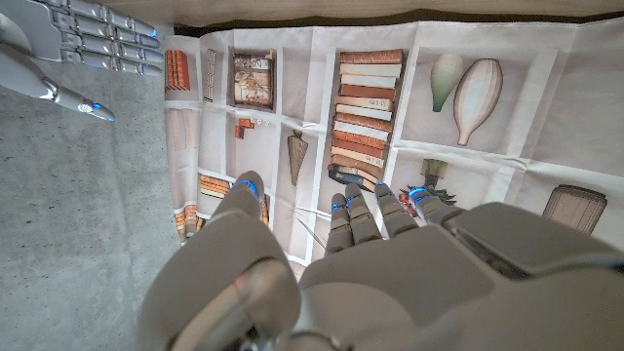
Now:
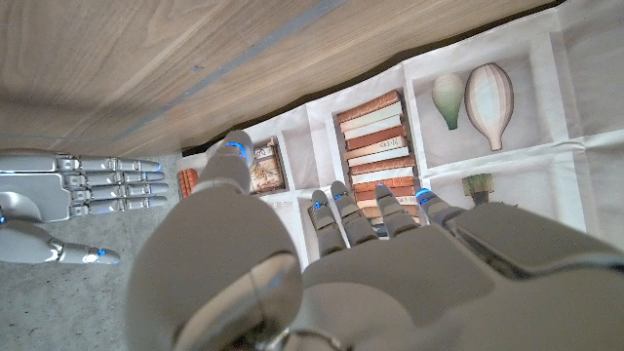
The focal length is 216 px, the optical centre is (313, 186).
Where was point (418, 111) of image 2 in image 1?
[413, 81]
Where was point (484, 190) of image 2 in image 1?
[436, 175]
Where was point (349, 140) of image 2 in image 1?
[343, 85]
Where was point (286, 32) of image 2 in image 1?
out of view
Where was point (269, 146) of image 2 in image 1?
[267, 59]
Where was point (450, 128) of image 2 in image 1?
[434, 109]
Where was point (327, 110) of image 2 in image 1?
[332, 44]
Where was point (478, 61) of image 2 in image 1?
[485, 53]
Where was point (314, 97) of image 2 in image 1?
[323, 22]
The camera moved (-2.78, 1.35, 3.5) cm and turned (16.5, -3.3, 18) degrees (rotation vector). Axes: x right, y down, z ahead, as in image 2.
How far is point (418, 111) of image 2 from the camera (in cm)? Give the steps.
Same point in image 1: (413, 81)
Lens distortion: small, but non-square pixels can throw off triangulation
Depth by eye ~ 37.7 cm
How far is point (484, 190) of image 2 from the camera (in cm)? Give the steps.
Same point in image 1: (436, 175)
Lens distortion: small
Corrected for the turn = (436, 175) rotated by (-16.5, 3.3, -18) degrees = (453, 196)
Parallax in x = 453 - 484 = -31 px
Pixels from centre = 453 - 313 = 140 px
Depth = (focal length * move right - pixels from centre * move ahead) / parallax = (216 * (-2.78) - 140 * 3.5) / (-31) = (-600.48 - 490) / (-31) = -1090.48 / (-31) = 35.2 cm
